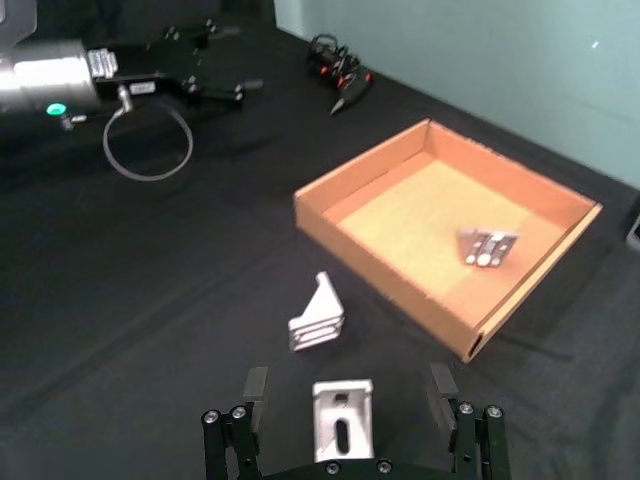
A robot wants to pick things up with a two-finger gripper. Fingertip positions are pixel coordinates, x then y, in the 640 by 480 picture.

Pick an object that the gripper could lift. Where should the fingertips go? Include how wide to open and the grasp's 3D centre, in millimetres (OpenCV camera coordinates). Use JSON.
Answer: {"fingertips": [[459, 225], [485, 268]], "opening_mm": 52, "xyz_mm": [138, 4, 355]}

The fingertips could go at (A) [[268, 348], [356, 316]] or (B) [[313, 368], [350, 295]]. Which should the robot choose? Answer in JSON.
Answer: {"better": "A", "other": "slips"}

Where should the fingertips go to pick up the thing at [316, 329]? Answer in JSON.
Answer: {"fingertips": [[297, 315], [352, 337]]}

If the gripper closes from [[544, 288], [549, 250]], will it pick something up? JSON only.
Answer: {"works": false, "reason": "finger_hits_object"}

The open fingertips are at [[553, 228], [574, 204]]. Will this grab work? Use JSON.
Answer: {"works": false, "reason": "off_balance"}

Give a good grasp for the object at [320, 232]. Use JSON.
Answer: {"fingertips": [[527, 258], [566, 280]]}

